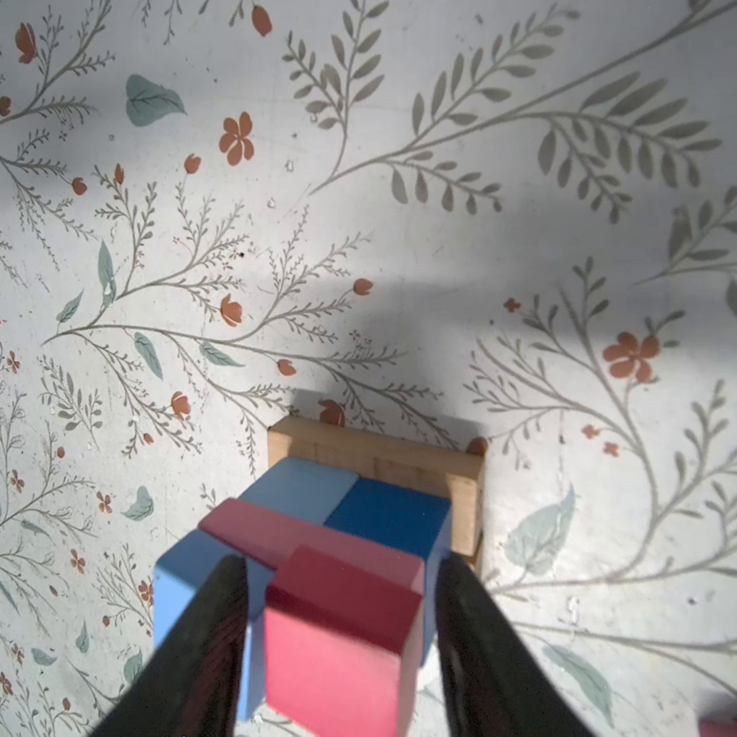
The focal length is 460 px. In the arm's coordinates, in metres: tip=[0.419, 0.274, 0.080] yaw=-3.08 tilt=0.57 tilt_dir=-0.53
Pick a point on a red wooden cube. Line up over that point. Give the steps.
Red wooden cube: pixel (345, 619)
Where the gripper would land: (337, 580)
Offset right in the image ≈ 0.005 m
Offset up in the image ≈ -0.004 m
Image right, in the arm's axes = (cos(yaw), sin(yaw)) = (cos(-3.08), sin(-3.08)) = (-0.998, -0.062)
Image up, in the arm's axes = (-sin(yaw), cos(yaw)) = (0.062, -0.998)
Move = offset right * image right + offset up * image up = 0.005 * (-0.998, -0.062) + (-0.004) * (0.062, -0.998) = (-0.005, 0.004) m
Target = tip + move = (0.419, 0.274) + (-0.005, 0.004) = (0.414, 0.278) m
Distance to move = sqrt((-0.005)^2 + 0.004^2) = 0.006 m
Lined up before the move (within 0.02 m)? 0.006 < 0.02, so yes
